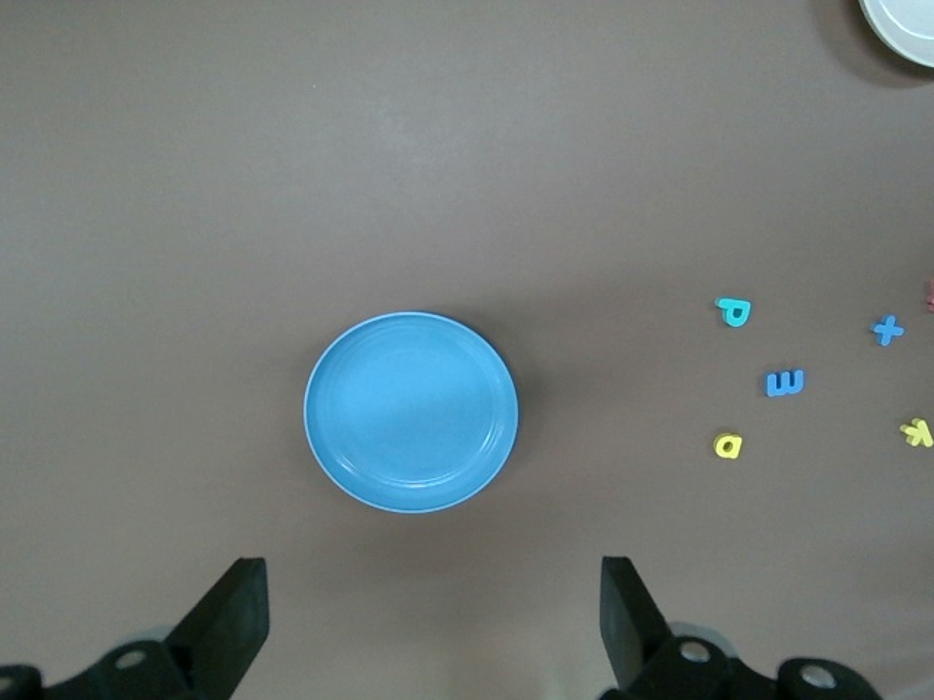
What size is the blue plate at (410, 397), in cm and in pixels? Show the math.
Physical span: about 19.7 cm
Edge pixels: (305, 412), (517, 412)
Span in pixels = 517 - 305 = 212 px
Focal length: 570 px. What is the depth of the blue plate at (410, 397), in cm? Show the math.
Depth = focal length * physical span / span in pixels = 570 * 19.7 / 212 = 53.0 cm
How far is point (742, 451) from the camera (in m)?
0.574
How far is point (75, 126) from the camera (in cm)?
47.2
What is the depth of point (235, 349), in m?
0.525
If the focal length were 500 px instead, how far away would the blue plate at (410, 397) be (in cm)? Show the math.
Depth = focal length * physical span / span in pixels = 500 * 19.7 / 212 = 46.5 cm
